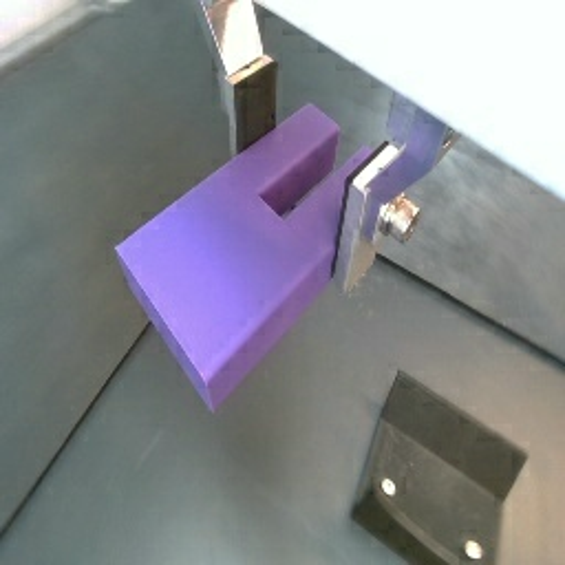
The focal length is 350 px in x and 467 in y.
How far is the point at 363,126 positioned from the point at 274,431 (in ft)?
0.95

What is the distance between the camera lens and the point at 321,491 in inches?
12.42

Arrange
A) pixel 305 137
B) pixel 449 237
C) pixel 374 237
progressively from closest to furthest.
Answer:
1. pixel 374 237
2. pixel 305 137
3. pixel 449 237

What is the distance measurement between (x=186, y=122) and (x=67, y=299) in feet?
0.66

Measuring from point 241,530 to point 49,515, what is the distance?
16.7 centimetres

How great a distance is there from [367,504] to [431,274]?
21.7 centimetres

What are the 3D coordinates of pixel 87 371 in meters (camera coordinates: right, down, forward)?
(-0.183, 0.063, 0.333)

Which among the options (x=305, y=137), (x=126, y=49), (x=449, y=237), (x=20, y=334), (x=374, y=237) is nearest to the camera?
(x=374, y=237)

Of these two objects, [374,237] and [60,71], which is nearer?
[374,237]

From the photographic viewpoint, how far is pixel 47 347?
310mm

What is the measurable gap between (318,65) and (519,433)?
389mm

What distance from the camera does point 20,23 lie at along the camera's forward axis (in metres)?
0.55

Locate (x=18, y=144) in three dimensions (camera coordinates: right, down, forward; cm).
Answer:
(-22.5, -9.2, 29.9)

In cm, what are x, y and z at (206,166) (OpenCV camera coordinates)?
(-8.7, -11.1, 43.2)

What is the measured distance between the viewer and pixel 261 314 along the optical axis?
11.9 cm

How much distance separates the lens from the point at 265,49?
0.46 meters

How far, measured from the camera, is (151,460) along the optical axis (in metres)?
0.32

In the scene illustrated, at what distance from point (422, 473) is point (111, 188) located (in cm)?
36.9

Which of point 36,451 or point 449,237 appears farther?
point 449,237

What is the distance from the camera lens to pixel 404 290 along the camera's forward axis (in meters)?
0.42

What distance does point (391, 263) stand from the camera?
43.7cm

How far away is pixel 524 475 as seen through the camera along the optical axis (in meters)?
0.33
